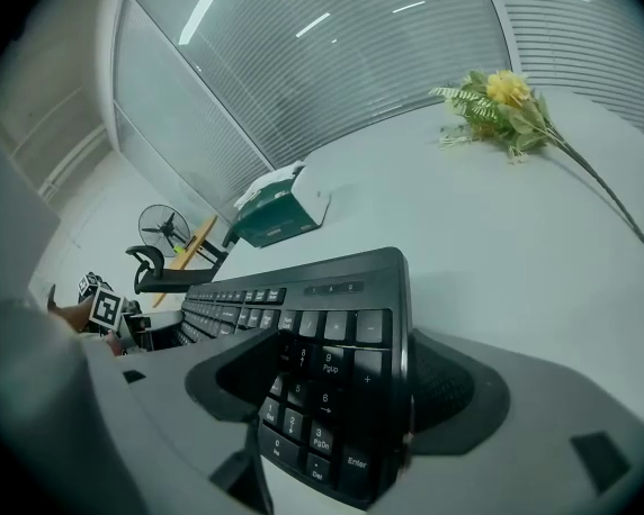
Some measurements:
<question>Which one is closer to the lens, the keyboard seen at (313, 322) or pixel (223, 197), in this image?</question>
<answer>keyboard seen at (313, 322)</answer>
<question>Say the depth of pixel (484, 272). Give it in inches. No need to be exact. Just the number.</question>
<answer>4</answer>
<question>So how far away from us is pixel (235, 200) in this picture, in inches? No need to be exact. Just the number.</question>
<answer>50</answer>
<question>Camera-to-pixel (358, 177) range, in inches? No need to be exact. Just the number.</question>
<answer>11</answer>
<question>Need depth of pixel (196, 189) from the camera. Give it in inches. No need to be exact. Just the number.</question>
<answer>52</answer>
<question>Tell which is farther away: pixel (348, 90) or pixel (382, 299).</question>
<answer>pixel (348, 90)</answer>
